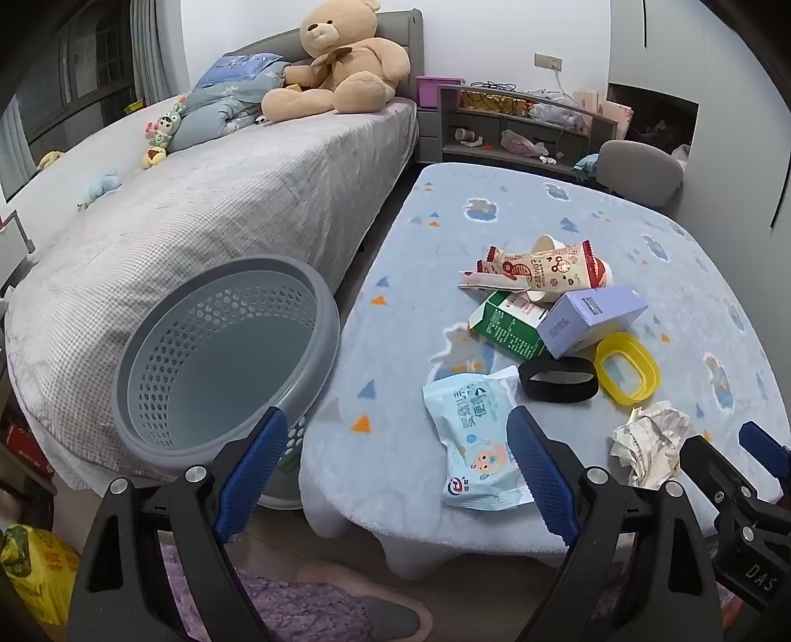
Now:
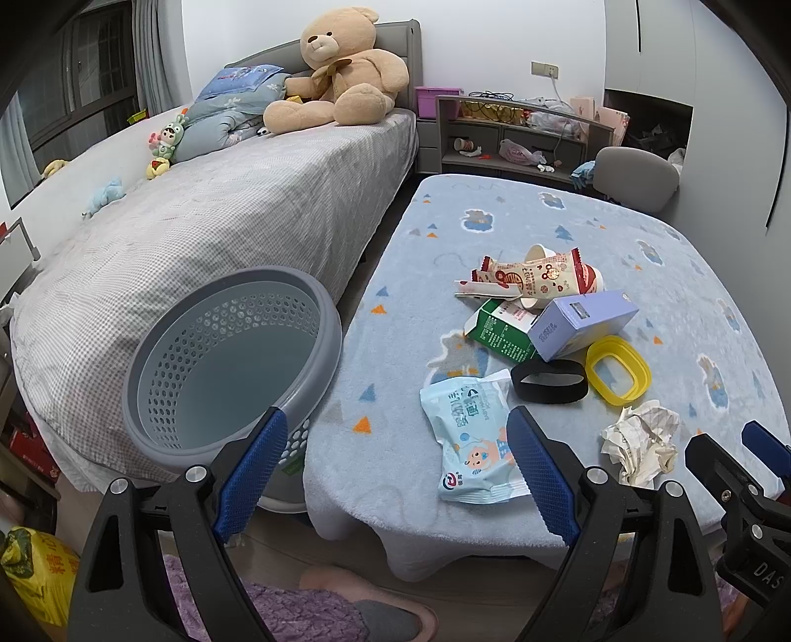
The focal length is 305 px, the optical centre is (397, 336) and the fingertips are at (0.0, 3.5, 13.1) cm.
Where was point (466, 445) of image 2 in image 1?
[472, 447]
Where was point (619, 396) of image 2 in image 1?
[628, 396]
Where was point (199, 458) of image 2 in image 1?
[197, 457]
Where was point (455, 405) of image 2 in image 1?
[461, 404]
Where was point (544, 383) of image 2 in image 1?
[552, 381]
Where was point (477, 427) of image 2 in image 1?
[484, 429]
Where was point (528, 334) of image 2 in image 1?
[537, 329]
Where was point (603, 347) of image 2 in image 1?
[612, 344]
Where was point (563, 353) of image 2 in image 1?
[574, 350]
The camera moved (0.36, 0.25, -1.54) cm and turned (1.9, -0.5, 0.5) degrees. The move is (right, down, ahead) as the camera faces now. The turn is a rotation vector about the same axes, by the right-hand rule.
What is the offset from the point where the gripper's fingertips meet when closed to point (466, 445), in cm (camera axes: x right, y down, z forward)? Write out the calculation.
In image 1: (472, 447)
Lens distortion: small
With the camera's turn undone = (472, 447) rotated by (-1.9, 0.5, -0.5) degrees = (477, 458)
Disparity in y = 458 - 445 = 13 px
Pixels from centre = 458 - 336 = 122 px
Depth = (focal length * move down - pixels from centre * move ahead) / disparity = (305 * 0.25 - 122 * (-1.54)) / 13 = (76.25 - (-187.88)) / 13 = 264.13 / 13 = 20.3 cm
Right of the camera ≈ 4.9 cm
Down from the camera ≈ 7.7 cm
Offset = (right, down, depth) - fingertips = (4.9, 7.7, 20.3) - (0.0, 3.5, 13.1) = (4.9, 4.2, 7.2) cm
Between the fingers? no
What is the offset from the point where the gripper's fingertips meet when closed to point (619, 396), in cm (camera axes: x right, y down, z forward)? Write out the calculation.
In image 1: (628, 396)
Lens distortion: too large to triangulate
Depth ≈ 21.5 cm
Right of the camera ≈ 19.9 cm
Down from the camera ≈ 5.3 cm
Offset = (right, down, depth) - fingertips = (19.9, 5.3, 21.5) - (0.0, 3.5, 13.1) = (19.9, 1.8, 8.4) cm
Between the fingers? no
